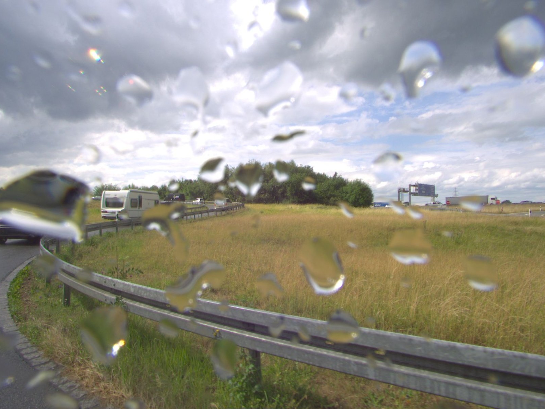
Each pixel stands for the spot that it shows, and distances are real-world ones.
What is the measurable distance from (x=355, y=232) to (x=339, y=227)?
2.65 m

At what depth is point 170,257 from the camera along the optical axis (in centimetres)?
1055

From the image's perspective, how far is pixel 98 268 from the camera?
8737mm

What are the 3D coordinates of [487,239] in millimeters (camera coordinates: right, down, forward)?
(12635, 1971, 20458)

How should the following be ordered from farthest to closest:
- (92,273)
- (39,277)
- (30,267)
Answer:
(30,267)
(92,273)
(39,277)

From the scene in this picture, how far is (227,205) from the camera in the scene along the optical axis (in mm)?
49205

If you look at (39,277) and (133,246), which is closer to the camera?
(39,277)

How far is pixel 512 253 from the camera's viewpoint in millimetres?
16912

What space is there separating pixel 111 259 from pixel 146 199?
18.2m

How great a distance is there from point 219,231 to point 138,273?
12615 mm

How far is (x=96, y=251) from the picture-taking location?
11225 millimetres

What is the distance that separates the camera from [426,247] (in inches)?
738

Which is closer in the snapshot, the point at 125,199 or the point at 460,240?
the point at 460,240

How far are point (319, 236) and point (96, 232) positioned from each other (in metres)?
13.0

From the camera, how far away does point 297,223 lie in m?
27.1

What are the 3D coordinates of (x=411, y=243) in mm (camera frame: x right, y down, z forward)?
(8176, 2201, 20191)

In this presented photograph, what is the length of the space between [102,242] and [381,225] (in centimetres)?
2068

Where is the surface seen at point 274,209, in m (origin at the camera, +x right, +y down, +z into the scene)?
(0.30, 0.84, 61.09)

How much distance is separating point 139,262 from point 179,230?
1032 cm

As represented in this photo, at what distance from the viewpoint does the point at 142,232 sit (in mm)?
18404

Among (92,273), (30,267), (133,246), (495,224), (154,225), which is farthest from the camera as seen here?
(495,224)

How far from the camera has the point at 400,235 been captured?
2275cm

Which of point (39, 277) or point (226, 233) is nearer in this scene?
point (39, 277)
